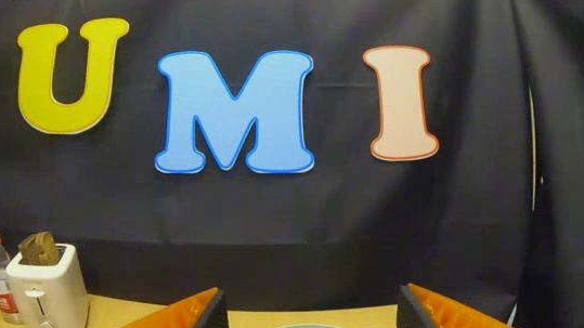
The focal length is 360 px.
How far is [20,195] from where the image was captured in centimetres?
70.8

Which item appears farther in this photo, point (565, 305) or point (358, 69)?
point (358, 69)

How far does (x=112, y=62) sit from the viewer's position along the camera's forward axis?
2.449 ft

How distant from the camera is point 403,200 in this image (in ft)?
2.559

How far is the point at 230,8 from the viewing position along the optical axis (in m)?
0.790

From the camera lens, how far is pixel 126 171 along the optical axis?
0.749 meters

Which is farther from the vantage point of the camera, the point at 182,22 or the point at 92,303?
the point at 182,22

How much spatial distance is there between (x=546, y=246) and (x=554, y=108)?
14.31 inches

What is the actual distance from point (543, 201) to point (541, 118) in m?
0.224

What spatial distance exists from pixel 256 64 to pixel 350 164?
1.133ft

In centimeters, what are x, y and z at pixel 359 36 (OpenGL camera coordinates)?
(16.7, 36.4, -81.0)

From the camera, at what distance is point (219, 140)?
2.537 ft

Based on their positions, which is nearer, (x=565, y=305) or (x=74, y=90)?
(x=565, y=305)

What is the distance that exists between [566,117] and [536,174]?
175mm

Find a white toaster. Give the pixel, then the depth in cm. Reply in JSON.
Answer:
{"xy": [49, 294], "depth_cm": 46.6}

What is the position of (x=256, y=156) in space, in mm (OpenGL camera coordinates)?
(-80, 19, -778)

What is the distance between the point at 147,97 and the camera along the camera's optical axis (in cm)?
76.1

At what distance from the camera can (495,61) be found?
2.488ft
